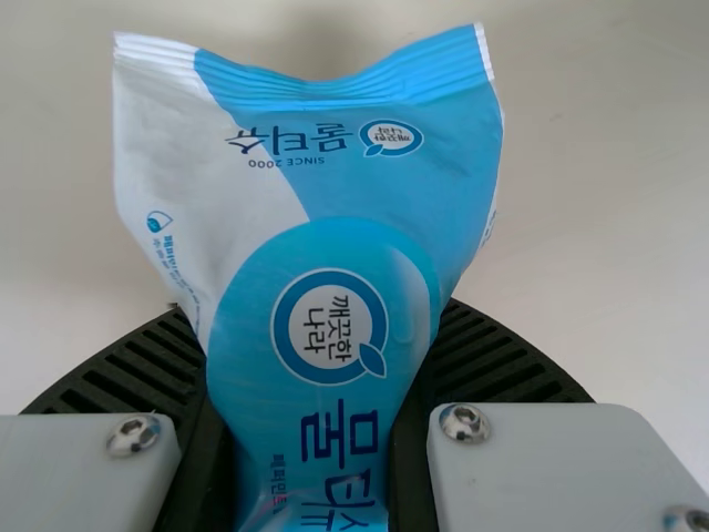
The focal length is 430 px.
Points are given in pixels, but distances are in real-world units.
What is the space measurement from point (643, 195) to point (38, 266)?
0.732 ft

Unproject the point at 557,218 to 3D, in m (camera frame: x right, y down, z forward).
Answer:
(0.078, -0.015, 0.165)

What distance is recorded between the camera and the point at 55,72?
0.461ft

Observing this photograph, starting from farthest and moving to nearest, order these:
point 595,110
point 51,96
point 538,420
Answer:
point 595,110 → point 51,96 → point 538,420

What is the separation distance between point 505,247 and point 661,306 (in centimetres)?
7.2

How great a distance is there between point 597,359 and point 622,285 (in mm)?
31

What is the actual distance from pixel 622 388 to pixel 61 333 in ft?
0.696

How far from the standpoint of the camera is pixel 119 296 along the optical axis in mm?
147

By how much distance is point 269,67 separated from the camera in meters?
0.149

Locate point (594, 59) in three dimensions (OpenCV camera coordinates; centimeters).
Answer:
(9.1, -7.6, 16.3)

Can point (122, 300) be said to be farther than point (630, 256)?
No

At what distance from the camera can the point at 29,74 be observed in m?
0.140

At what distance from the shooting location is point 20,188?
0.141 m

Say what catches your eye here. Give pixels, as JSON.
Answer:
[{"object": "wet wipes pack", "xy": [332, 223]}]

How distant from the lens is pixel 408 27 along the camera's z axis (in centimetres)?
15.4

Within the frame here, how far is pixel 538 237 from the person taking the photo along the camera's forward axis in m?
0.165

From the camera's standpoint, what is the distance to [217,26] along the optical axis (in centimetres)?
14.6

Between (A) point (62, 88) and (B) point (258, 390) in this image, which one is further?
(A) point (62, 88)
